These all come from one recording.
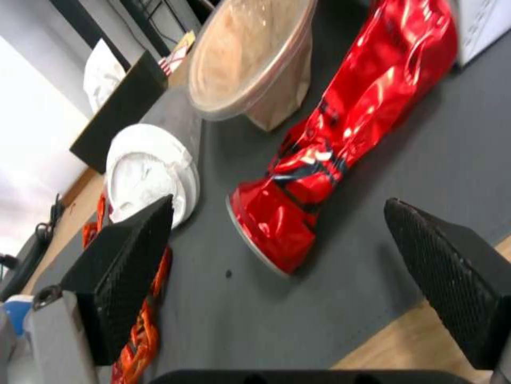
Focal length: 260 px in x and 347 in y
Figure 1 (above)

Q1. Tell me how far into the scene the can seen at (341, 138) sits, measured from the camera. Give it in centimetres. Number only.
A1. 13.5

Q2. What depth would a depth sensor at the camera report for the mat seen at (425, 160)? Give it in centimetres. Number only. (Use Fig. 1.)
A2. 14.7

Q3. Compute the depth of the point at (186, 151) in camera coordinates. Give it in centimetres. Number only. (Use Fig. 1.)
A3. 24.6

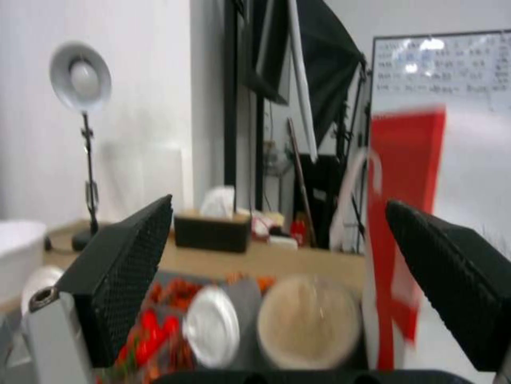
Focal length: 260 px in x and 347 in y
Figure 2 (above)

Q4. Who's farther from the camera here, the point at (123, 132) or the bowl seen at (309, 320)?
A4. point at (123, 132)

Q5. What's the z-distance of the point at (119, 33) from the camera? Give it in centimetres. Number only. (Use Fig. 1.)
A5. 87.2

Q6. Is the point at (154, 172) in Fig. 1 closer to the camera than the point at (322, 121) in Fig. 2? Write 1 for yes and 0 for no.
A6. 1

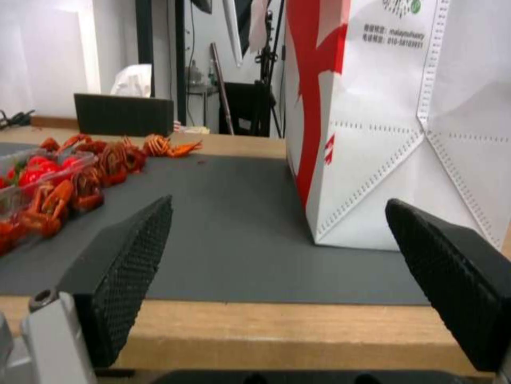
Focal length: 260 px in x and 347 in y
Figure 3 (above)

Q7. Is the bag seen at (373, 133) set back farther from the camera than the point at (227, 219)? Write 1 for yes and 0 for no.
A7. 0

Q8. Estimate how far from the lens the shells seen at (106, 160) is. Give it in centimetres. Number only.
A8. 40.0

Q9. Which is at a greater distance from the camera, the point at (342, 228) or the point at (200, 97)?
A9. point at (200, 97)

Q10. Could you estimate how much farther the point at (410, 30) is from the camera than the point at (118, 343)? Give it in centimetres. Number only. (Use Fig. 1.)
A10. 5.5

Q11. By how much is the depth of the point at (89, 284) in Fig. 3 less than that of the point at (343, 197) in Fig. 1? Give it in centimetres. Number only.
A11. 10.0

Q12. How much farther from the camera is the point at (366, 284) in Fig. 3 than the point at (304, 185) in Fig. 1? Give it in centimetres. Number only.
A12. 9.1

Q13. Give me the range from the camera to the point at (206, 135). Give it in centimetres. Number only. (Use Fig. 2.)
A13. 96.6

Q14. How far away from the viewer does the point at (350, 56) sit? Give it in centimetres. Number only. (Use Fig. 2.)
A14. 132.3

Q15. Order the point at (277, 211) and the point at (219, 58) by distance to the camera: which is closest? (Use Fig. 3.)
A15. point at (277, 211)

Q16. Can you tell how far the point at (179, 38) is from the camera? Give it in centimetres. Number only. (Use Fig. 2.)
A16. 83.0

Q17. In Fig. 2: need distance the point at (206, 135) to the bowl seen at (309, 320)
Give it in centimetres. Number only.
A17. 66.2

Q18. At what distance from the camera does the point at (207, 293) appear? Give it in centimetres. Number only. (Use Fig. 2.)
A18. 40.4

